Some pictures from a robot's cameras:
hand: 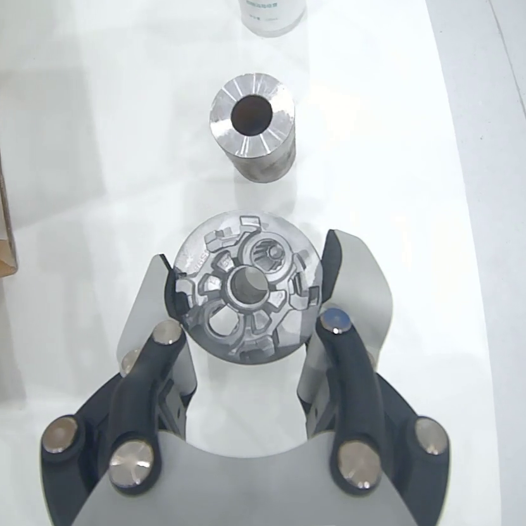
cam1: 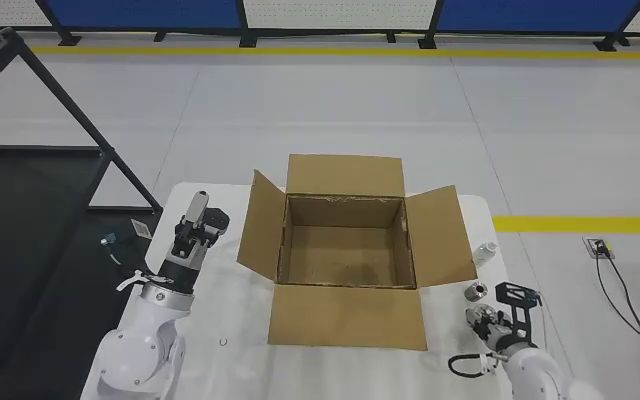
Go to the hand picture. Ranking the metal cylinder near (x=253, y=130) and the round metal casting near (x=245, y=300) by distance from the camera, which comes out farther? The metal cylinder.
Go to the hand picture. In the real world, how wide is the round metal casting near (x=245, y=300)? Roughly 0.052 metres.
